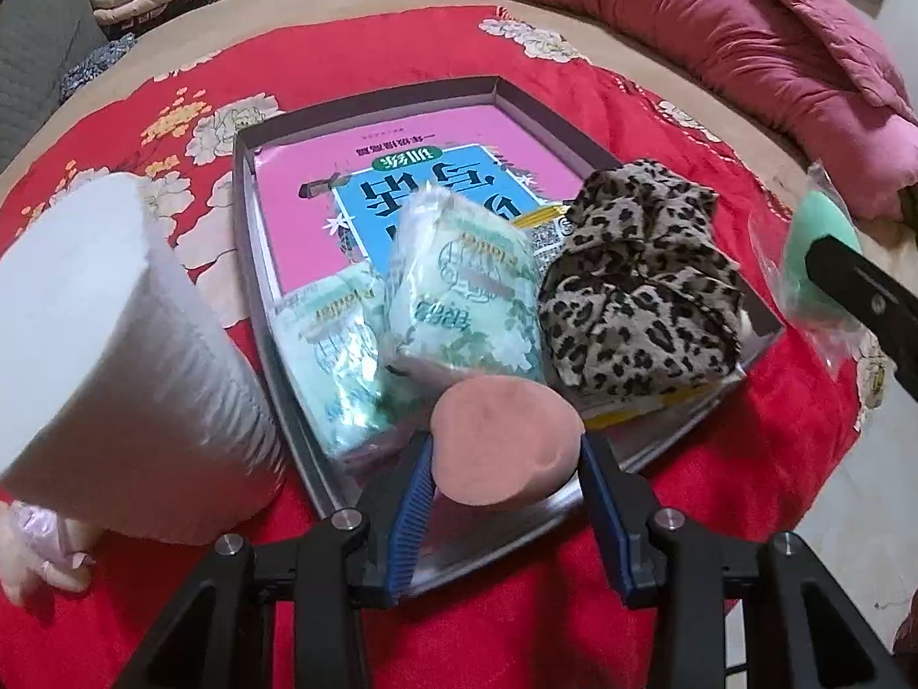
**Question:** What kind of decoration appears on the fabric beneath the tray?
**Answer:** A floral pattern

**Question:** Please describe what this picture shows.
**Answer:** A gripper holds a soft pink object above a tray containing a book, plastic-wrapped packets and an animal-print fabric item, with a large white roll beside it on a red cloth.

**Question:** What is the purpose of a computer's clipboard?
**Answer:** It temporarily stores copied or cut data so that it can be pasted elsewhere.

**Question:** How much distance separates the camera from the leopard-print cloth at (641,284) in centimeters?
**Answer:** approx. 13.2 cm

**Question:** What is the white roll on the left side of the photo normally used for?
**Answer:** Wiping and cleaning

